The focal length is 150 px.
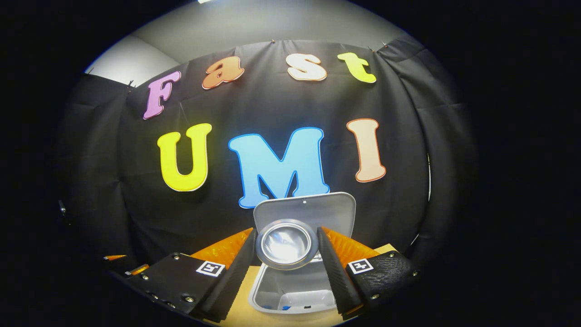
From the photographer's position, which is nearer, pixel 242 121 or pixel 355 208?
pixel 355 208

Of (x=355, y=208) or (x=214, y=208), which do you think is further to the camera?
(x=214, y=208)

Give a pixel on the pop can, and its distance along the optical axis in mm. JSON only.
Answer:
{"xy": [286, 244], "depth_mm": 124}

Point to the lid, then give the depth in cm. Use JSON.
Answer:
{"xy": [303, 210], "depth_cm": 23.9}

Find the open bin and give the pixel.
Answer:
(272, 298)

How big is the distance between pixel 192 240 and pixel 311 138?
0.73 metres

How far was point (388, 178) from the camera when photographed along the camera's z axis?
0.53 meters

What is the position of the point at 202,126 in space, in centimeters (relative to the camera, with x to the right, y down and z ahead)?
(-33.8, -18.0, 48.5)

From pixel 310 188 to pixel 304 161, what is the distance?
4.42 inches

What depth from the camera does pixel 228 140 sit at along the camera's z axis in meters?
0.50

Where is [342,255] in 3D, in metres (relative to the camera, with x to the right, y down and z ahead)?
(0.040, 0.075, 0.085)

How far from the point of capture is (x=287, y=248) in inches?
4.76

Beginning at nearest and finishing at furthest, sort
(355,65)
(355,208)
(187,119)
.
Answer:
(355,208) < (187,119) < (355,65)

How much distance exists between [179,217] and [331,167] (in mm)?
692

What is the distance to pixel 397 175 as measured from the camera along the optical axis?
52.3 cm

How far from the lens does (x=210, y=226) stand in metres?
0.48

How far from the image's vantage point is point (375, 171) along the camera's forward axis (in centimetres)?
53.1

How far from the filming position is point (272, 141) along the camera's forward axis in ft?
1.69

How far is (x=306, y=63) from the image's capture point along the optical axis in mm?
532

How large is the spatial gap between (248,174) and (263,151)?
109mm
